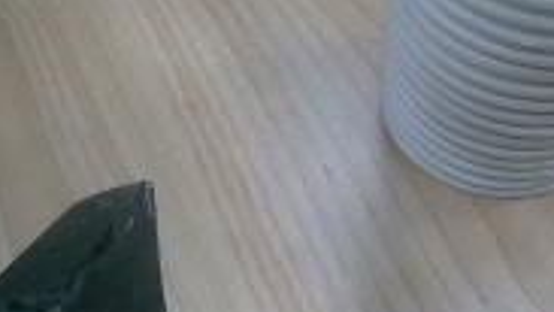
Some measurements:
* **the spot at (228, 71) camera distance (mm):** 220
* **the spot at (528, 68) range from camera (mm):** 139
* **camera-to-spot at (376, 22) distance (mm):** 225
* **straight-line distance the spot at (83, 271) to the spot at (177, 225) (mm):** 119
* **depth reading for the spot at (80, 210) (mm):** 90
